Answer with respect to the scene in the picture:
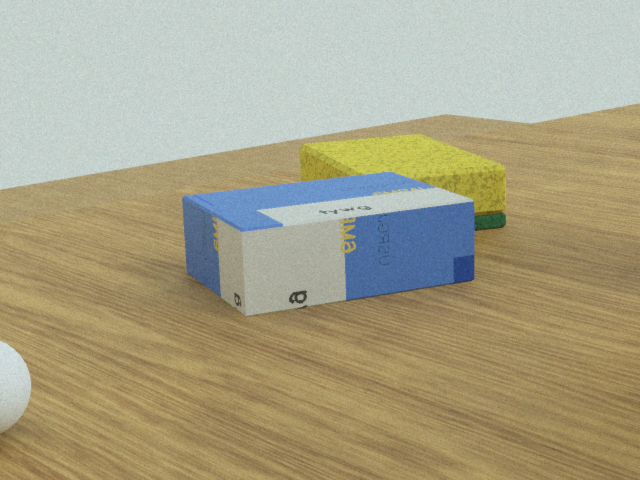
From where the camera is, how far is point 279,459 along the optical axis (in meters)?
0.287

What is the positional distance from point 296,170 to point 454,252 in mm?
238

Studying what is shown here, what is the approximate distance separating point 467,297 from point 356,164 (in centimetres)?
11.9

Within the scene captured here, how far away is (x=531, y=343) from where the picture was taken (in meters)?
0.361

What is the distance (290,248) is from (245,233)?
17 millimetres

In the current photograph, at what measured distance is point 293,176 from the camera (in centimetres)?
63.3

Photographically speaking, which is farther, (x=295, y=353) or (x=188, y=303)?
(x=188, y=303)

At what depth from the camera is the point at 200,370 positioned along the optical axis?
13.74 inches

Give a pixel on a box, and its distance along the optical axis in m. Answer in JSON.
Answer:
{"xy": [327, 241], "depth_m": 0.402}

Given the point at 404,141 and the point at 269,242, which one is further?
the point at 404,141

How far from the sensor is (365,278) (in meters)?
0.411

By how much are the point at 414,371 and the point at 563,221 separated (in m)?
0.192

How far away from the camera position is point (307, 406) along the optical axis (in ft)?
1.046

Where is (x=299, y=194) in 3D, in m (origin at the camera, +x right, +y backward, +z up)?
(-0.007, -0.440, 0.016)

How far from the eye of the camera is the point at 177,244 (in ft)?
1.632

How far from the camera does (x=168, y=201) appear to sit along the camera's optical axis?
0.582 meters

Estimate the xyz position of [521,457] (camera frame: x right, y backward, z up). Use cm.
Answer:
(4.7, -28.3, -5.0)

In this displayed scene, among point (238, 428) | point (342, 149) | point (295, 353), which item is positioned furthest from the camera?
point (342, 149)
